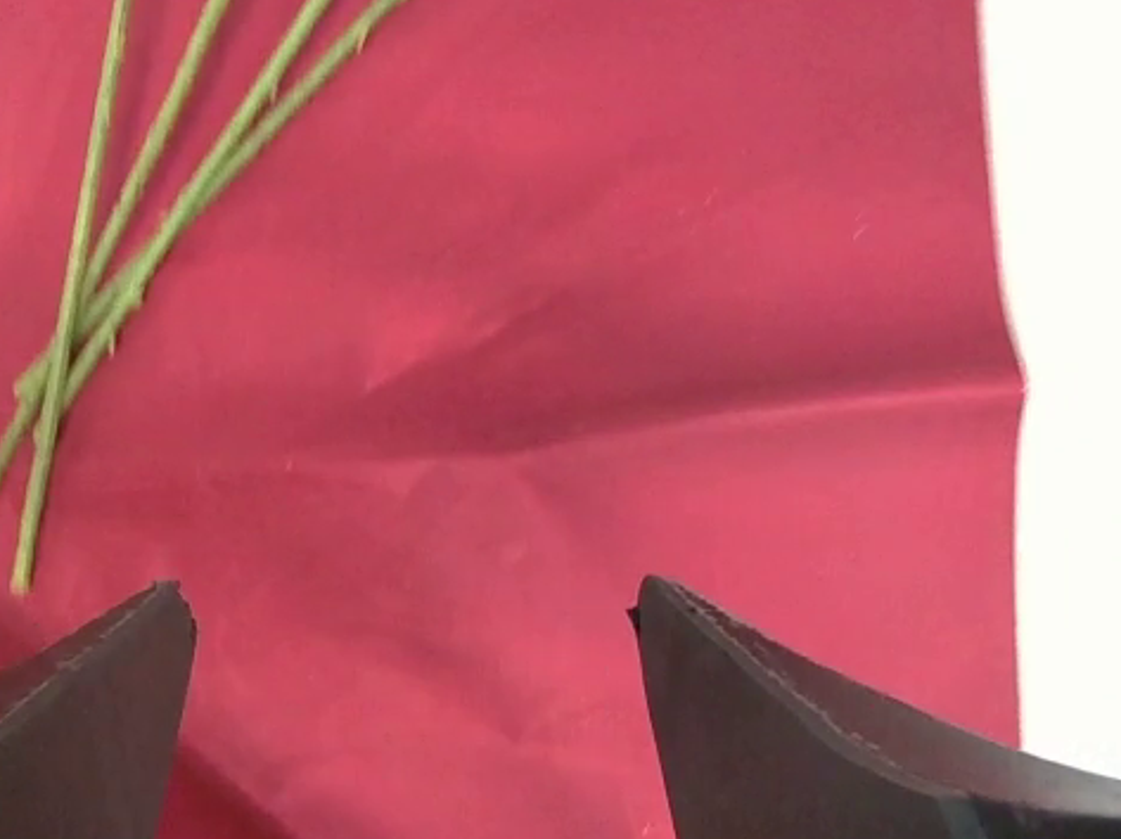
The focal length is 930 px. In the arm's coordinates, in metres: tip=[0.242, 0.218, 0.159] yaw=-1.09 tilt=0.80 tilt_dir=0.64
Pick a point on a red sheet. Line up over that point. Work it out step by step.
Red sheet: at (605, 287)
Where the gripper would land: (506, 485)
Offset right in the picture ≈ 0.031 m
Offset up in the picture ≈ 0.061 m
Picture right, in the arm's axes = (cos(yaw), sin(yaw)) = (cos(-1.09), sin(-1.09)) = (0.462, -0.887)
Picture up, in the arm's axes = (-sin(yaw), cos(yaw)) = (0.887, 0.462)
Move = offset right × picture right + offset up × picture up = 0.031 × (0.462, -0.887) + 0.061 × (0.887, 0.462) = (0.068, 0.001) m
Target = tip + move = (0.242, 0.218) + (0.068, 0.001) = (0.310, 0.219) m
Distance to move = √(0.068² + 0.001²) = 0.068 m
Lined up before moving (within 0.02 m)? 0.068 ≥ 0.02, so no
